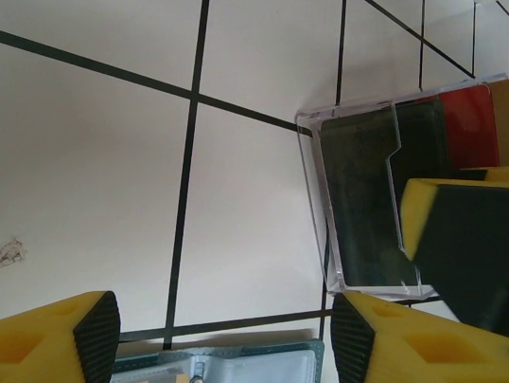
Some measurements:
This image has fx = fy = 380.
**Question:** Does steering the gripper right carry it toward the red card at x=469, y=124?
(1) No (2) Yes
**Answer:** (2) Yes

**Question:** With respect to the picture, does the dark card at x=363, y=200 head down or up to reach the red card at x=469, y=124?
(1) down (2) up
**Answer:** (2) up

**Question:** In this wrist photo, which way must the dark card at x=363, y=200 be shifted sideways to sit at the horizontal centre?
(1) right (2) left
**Answer:** (2) left

